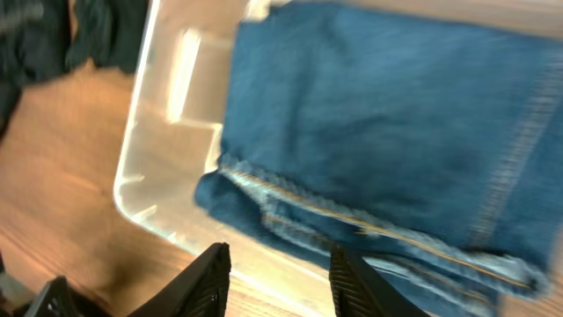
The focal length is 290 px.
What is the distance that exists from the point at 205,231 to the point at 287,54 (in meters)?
0.191

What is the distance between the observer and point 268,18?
0.936 feet

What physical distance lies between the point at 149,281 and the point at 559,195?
0.494 meters

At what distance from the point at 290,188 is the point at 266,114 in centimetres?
7.8

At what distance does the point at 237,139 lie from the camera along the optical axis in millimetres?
296

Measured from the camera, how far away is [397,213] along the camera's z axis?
0.246 m

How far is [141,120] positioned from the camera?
26.5cm

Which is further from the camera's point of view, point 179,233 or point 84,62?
point 84,62

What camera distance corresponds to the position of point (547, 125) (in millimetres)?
221

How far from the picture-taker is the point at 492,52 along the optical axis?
0.235m

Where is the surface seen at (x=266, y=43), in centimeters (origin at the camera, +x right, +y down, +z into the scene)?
(-1.2, -11.4, 28.5)

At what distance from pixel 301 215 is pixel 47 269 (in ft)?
1.687

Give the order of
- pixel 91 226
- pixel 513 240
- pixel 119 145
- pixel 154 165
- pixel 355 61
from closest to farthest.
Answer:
pixel 513 240 → pixel 355 61 → pixel 154 165 → pixel 119 145 → pixel 91 226

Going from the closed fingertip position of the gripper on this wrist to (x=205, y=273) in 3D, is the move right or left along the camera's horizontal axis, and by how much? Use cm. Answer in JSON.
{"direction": "left", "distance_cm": 1.9}

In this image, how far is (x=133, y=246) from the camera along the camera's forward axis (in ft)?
1.439

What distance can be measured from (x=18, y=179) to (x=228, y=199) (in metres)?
0.465

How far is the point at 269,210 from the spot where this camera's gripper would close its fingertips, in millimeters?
181

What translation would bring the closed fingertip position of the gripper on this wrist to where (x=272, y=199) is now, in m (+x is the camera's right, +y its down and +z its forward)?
(-0.006, 0.005, 0.180)

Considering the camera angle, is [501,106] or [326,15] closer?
[501,106]

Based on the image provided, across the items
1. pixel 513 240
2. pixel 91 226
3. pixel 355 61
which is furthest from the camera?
pixel 91 226

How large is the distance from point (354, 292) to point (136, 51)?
0.409 m

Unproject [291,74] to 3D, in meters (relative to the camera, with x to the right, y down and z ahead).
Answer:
(0.012, -0.082, 0.281)

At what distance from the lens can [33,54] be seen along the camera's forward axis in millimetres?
416

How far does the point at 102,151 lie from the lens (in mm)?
436

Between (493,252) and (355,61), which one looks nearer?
(493,252)

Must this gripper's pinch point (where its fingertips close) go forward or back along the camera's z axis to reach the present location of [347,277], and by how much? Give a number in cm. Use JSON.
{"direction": "back", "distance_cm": 1.7}

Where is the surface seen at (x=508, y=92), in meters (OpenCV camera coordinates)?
(0.189, -0.053, 0.232)
